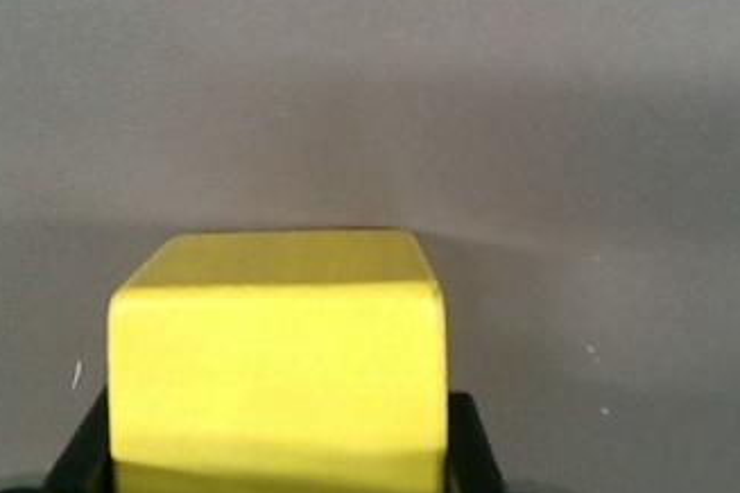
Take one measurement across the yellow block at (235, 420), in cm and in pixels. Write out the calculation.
True size ~ 5.1 cm
Opposite edges: (112, 424), (444, 414)
Size in pixels = sqrt((444 - 112)**2 + (424 - 414)**2) = 332 px
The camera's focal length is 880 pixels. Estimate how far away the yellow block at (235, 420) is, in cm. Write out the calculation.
Depth = focal length * true size / size in pixels = 880 * 5.1 / 332 = 13.5 cm
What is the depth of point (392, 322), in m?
0.134
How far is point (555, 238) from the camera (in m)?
0.174
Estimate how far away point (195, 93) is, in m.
0.171
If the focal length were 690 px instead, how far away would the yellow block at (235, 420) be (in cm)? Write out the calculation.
Depth = focal length * true size / size in pixels = 690 * 5.1 / 332 = 10.6 cm
